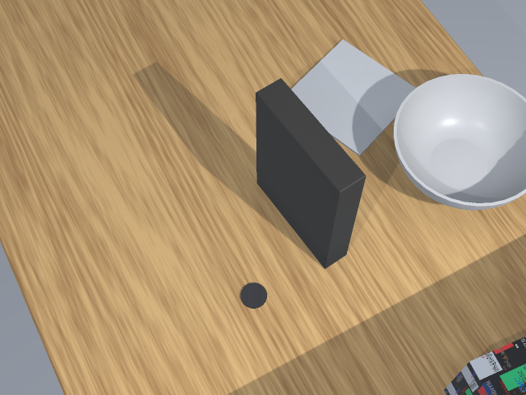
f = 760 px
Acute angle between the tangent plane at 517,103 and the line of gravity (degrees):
14°
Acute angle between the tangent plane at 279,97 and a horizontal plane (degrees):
0°
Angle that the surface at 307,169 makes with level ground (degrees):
90°
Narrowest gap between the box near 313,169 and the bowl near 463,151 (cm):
7.9cm
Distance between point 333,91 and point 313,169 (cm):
22.6cm
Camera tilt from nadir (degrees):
27°
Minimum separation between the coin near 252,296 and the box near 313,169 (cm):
5.7cm
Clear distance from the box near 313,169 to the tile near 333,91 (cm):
6.7cm
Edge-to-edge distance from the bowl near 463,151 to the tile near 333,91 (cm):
2.9cm
